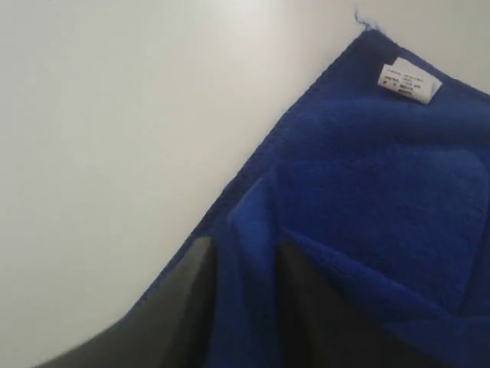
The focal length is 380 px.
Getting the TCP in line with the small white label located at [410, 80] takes 80 millimeters to the right and 48 millimeters up.
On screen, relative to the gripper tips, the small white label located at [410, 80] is higher.
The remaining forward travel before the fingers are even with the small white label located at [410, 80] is 80 millimeters.
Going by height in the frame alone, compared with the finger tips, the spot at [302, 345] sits lower.
